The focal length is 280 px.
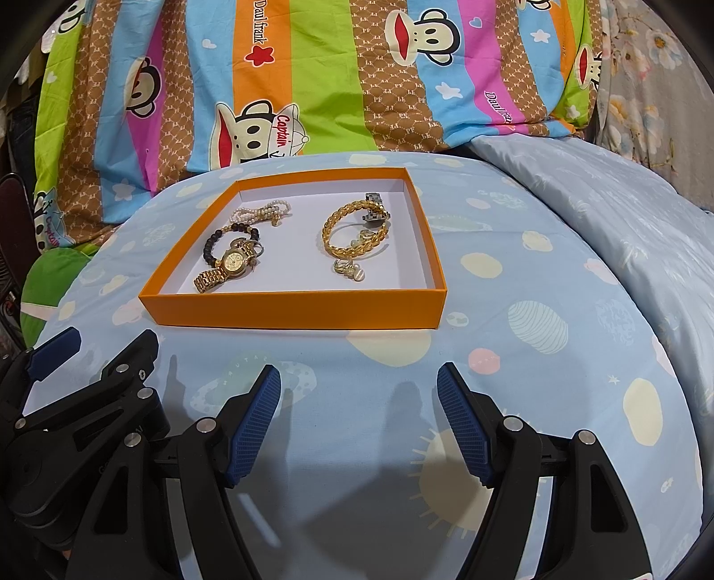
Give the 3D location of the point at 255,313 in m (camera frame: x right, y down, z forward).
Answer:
(-0.062, 0.008, 0.159)

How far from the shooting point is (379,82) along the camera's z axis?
463 mm

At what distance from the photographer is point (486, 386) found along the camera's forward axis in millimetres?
135

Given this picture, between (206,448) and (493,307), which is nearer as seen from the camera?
(206,448)

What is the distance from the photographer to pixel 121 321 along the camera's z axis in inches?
7.10

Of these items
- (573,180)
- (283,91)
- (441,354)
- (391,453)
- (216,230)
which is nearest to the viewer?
(391,453)

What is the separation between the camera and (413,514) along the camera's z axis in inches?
3.66

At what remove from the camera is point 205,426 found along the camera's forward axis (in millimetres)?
69

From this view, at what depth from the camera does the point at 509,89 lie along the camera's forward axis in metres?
0.492

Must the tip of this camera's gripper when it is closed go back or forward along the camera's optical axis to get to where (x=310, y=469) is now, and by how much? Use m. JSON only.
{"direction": "back", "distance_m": 0.019}

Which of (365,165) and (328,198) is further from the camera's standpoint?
(365,165)

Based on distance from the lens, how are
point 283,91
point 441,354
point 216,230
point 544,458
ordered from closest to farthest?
1. point 544,458
2. point 441,354
3. point 216,230
4. point 283,91

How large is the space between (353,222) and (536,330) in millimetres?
188

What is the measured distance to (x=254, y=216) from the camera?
0.881 feet

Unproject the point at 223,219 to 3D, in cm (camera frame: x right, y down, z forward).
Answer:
(-15.1, -9.1, 27.5)

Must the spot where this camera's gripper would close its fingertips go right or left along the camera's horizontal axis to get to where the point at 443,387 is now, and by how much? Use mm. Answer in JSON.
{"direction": "right", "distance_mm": 35}

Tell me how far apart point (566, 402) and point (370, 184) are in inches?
11.31

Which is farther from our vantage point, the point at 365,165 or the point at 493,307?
the point at 365,165

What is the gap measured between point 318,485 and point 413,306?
105mm

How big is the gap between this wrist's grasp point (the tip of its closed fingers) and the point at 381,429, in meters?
0.028

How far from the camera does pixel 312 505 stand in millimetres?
98

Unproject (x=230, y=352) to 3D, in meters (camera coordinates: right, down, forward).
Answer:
(-0.080, 0.032, 0.159)

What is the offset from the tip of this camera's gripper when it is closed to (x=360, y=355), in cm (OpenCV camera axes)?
(0.0, -0.5, 2.6)

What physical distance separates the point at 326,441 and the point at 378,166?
0.389m

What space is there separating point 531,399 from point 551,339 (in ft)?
0.169

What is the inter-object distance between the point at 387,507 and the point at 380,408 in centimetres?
5.1

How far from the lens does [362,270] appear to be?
0.201 metres
